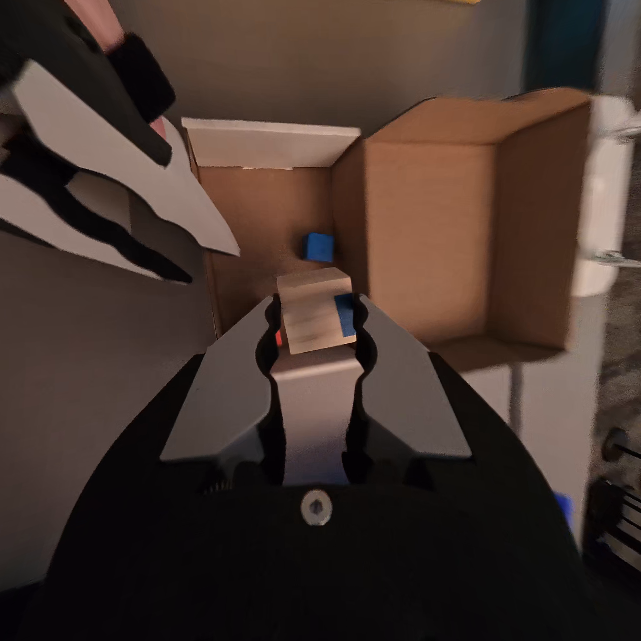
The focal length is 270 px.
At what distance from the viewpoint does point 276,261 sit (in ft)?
0.717

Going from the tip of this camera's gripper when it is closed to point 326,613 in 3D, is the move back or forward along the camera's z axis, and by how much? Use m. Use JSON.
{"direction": "back", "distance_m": 0.114}

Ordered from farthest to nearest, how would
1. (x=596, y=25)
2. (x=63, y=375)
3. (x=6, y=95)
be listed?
(x=596, y=25) > (x=63, y=375) > (x=6, y=95)

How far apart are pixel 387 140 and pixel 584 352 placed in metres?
0.414

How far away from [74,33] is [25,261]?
150 millimetres

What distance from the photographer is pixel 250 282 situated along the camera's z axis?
0.214 meters

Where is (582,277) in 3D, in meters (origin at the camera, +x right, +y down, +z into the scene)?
(0.333, -0.054, 0.341)

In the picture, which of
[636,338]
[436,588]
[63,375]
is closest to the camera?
[436,588]

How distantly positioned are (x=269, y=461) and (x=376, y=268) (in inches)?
7.51

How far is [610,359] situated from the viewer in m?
1.659

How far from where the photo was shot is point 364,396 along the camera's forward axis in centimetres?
7.7

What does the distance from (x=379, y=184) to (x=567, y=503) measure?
0.307 m

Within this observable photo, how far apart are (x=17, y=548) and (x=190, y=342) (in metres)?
0.185

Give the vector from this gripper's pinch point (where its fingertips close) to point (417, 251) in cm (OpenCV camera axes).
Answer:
(7.1, -3.6, 4.0)

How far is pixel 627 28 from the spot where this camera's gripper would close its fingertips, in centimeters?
49.3

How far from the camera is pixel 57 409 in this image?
0.186 m

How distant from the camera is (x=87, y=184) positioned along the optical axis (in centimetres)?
17.1

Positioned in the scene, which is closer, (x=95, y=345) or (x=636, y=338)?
(x=95, y=345)

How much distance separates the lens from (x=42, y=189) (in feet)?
0.374

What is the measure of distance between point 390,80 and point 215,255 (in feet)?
0.678

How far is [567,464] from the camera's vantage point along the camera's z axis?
15.89 inches

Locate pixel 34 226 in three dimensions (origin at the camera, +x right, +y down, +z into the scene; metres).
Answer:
(-0.130, -0.043, 0.123)

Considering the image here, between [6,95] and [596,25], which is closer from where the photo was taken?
[6,95]

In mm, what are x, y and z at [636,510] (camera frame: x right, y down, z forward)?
(2301, 1386, 1960)

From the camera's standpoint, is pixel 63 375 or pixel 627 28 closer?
pixel 63 375

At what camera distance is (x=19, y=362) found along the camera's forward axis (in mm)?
176

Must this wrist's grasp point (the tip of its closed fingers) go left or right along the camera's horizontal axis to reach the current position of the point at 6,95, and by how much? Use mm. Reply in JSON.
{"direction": "left", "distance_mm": 116}
